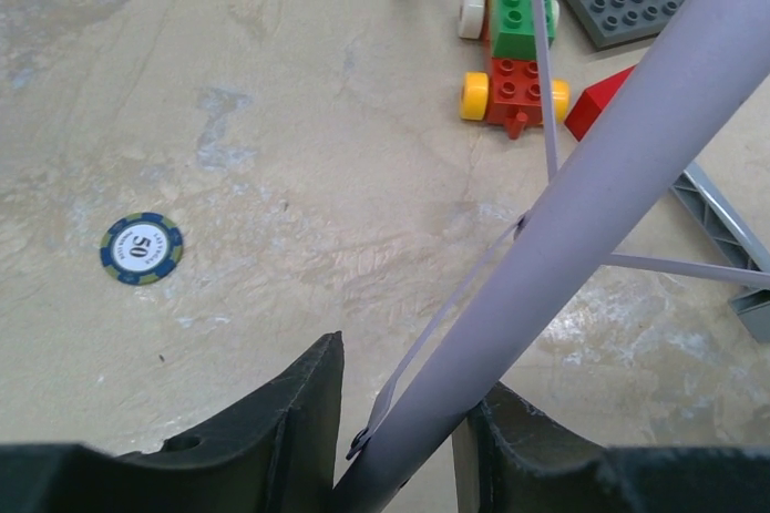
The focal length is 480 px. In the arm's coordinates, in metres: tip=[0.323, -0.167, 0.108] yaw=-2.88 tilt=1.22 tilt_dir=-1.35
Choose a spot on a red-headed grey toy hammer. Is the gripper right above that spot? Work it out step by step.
Red-headed grey toy hammer: at (737, 249)
Where the gripper would land: (385, 385)
Gap right in the image ≈ 0.198 m
Gap up in the image ≈ 0.077 m
Image right, in the arm's axes = (cos(yaw), sin(yaw)) = (cos(-2.88), sin(-2.88)) = (-0.966, -0.259)
Image up, in the arm's axes = (-sin(yaw), cos(yaw)) = (0.259, -0.966)
Move = gap right · image right + gap up · image up = 0.198 · (-0.966, -0.259) + 0.077 · (0.259, -0.966) = (-0.171, -0.126) m
Target = tip + move = (0.323, -0.167) + (-0.171, -0.126) = (0.152, -0.293) m
Length of the move = √((-0.171)² + (-0.126)²) = 0.212 m
Lined up (within 0.02 m)? 0.212 ≥ 0.02, so no
